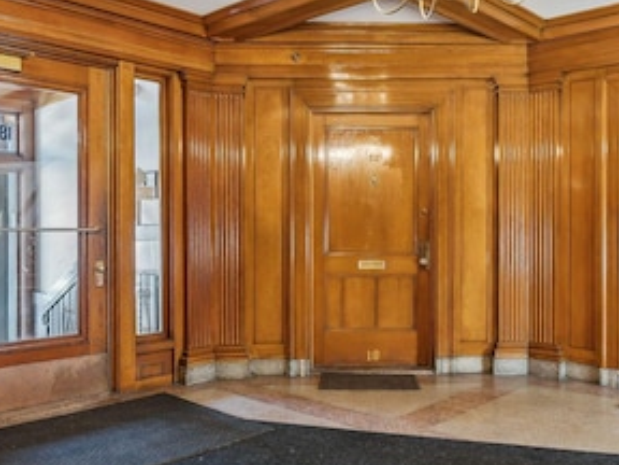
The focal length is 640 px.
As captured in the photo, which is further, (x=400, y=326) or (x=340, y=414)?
(x=400, y=326)

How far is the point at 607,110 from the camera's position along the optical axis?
15.5ft

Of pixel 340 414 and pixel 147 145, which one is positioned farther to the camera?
pixel 147 145

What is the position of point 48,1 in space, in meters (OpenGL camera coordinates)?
(-1.66, 1.48, -4.23)

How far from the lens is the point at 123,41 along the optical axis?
15.3 ft

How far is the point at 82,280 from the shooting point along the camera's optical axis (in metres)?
4.57

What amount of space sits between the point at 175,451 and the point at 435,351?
2.37m

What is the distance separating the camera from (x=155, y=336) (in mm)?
4942

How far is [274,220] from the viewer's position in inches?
205

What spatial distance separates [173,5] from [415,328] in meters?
3.10

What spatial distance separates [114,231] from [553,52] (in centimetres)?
360

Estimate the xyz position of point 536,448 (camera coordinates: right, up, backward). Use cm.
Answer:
(124, -118, -343)

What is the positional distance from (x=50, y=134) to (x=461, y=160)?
9.99 feet

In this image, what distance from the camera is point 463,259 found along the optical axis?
510cm

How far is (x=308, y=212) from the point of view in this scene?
5202 millimetres

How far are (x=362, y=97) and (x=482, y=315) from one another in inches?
79.1

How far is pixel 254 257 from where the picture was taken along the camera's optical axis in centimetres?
521

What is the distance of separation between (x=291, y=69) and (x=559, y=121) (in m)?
2.18

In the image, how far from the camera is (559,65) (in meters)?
4.93

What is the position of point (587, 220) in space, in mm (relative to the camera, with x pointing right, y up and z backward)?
(2146, 90, -4801)
